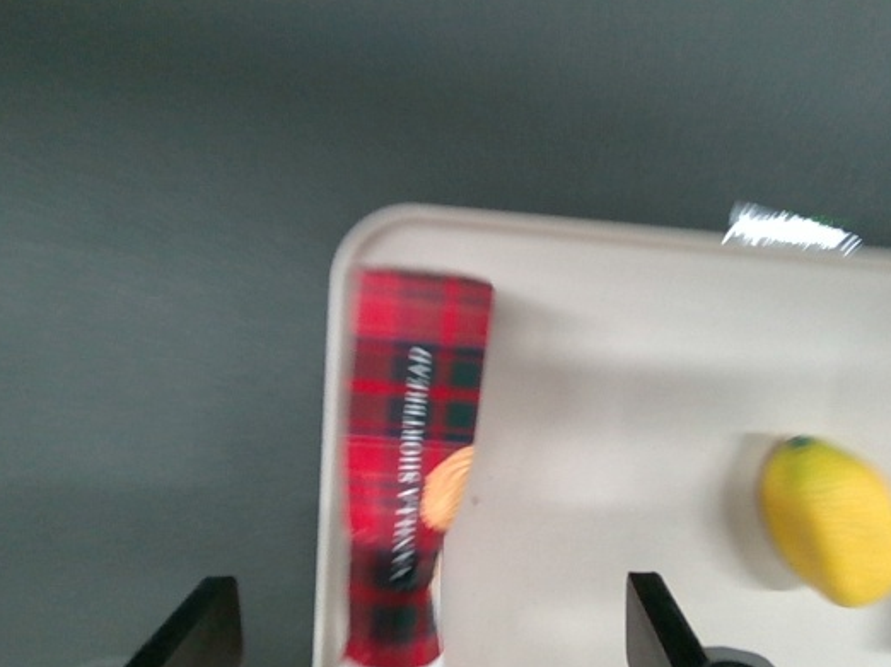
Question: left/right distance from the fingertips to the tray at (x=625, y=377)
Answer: 3.2 inches to the right.

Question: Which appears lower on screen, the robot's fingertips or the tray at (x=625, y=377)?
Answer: The robot's fingertips.

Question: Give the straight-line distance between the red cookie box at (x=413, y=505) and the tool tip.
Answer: Around 1.3 inches.

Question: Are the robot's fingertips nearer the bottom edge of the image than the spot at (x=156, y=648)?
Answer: No.

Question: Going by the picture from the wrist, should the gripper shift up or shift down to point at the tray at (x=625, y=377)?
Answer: Up.

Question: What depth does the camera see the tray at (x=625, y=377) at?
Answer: Around 12.1 inches.

